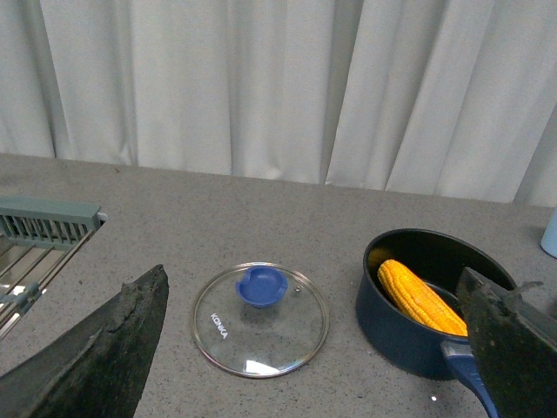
Q1. The corn — how far ahead of the fingertips along the approach axis, in cm? Reply in plain English.
A1. 21.0 centimetres in the pointing direction.

Q2. What lateral offset separates the corn from the gripper's fingertips, in cm? Reply in plain English.
A2. Roughly 14.4 centimetres right.

